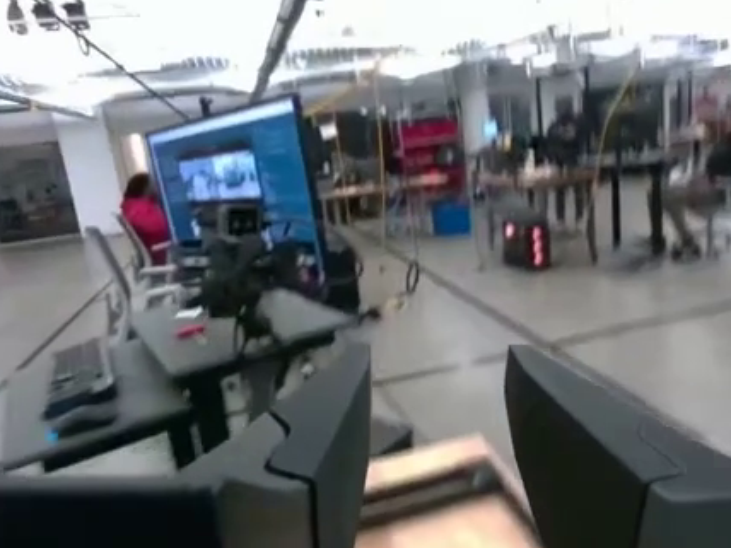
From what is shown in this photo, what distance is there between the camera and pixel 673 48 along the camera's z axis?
17.058ft

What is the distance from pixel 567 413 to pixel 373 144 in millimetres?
5959

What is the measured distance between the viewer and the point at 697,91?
205.77 inches

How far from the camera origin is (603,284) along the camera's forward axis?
4.798 m

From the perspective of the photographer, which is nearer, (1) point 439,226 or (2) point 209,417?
(2) point 209,417

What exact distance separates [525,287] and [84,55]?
169.73 inches

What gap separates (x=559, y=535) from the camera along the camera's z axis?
0.079m

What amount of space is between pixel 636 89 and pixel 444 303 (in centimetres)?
288.7

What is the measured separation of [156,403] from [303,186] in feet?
1.866

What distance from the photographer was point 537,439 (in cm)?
8.6

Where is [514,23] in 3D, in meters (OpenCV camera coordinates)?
(1.479, -2.478, 5.376)

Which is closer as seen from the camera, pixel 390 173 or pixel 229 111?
pixel 229 111

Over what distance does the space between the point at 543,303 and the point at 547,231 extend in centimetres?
121.8

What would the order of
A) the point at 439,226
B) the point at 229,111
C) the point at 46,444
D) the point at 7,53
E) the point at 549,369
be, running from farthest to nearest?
the point at 439,226
the point at 7,53
the point at 229,111
the point at 46,444
the point at 549,369

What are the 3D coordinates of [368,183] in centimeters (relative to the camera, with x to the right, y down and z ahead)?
(3.5, -97.8, 598.9)

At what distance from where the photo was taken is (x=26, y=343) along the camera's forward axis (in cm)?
397.8

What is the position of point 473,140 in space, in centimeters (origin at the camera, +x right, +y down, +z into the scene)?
(117.7, -143.9, 593.0)

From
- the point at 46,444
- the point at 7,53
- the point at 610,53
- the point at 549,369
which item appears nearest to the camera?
the point at 549,369

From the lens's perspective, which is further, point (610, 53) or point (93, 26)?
point (610, 53)

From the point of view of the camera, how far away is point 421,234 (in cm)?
647.3

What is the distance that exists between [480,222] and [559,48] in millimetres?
1988

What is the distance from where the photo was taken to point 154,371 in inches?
54.67

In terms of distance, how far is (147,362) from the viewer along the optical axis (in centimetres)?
143.9
